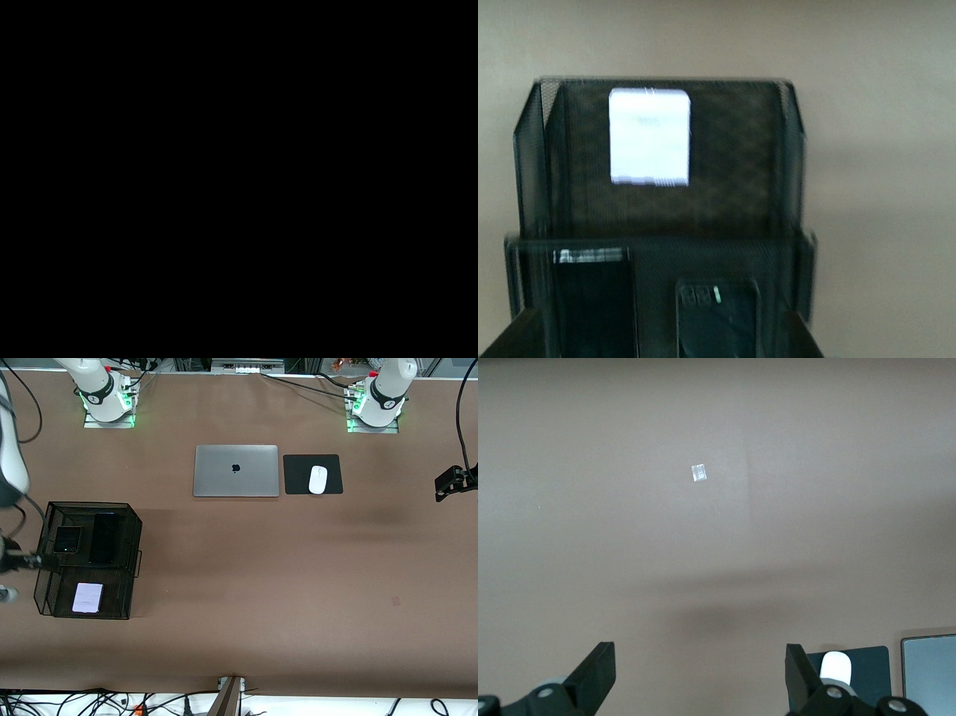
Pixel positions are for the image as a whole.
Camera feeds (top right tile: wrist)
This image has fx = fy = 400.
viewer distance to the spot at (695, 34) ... 438mm
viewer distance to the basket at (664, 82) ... 443mm
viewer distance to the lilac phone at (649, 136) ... 377mm
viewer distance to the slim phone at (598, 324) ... 340mm
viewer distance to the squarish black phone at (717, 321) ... 349mm
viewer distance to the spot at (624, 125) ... 371mm
